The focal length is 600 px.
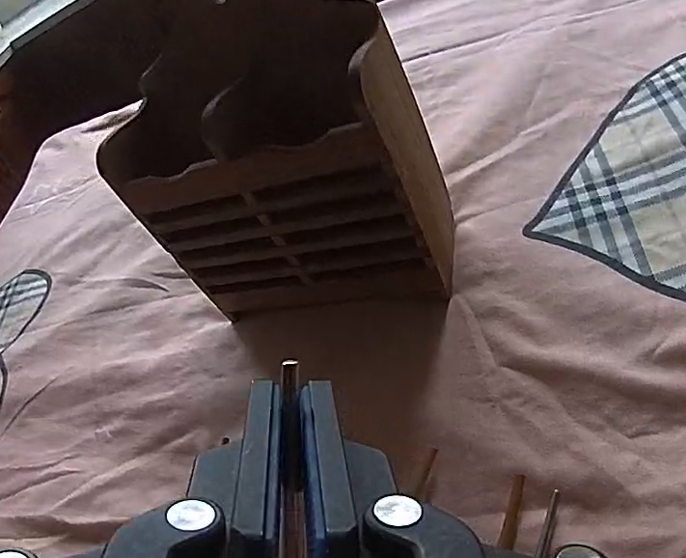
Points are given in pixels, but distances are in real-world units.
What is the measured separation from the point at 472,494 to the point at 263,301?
0.552 ft

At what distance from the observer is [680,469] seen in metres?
0.201

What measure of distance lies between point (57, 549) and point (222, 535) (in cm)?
28.7

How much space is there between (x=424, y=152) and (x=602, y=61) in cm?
19.0

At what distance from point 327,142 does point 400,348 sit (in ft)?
0.376

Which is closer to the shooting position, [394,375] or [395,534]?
[395,534]

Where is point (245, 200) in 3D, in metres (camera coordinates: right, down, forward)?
(-0.046, -0.038, 0.281)

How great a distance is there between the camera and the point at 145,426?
335 millimetres

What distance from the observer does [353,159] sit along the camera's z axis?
250 millimetres

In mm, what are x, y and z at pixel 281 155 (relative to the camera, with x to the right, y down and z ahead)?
(-27, -54, 256)

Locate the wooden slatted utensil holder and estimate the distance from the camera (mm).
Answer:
[298, 199], 274 mm

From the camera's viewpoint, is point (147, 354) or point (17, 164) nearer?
point (147, 354)

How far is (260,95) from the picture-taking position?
0.276 m

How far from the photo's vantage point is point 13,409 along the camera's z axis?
15.27 inches

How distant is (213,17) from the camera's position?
0.273 meters

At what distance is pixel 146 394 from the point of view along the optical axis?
0.351 metres

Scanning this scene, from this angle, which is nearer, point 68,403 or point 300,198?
point 300,198

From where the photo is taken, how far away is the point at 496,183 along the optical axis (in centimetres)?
35.0
